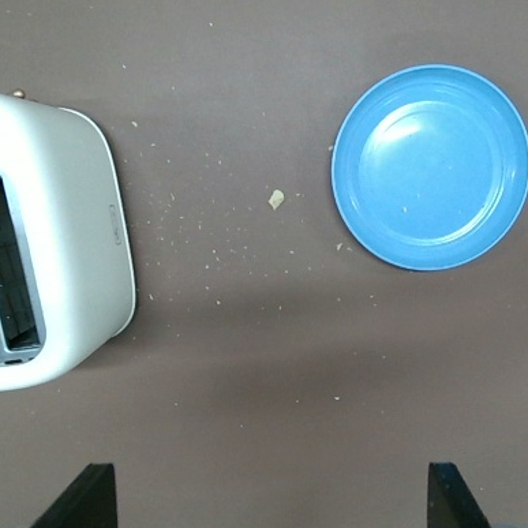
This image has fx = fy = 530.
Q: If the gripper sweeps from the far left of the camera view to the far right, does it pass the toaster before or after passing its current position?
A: before
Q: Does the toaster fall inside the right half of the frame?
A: no
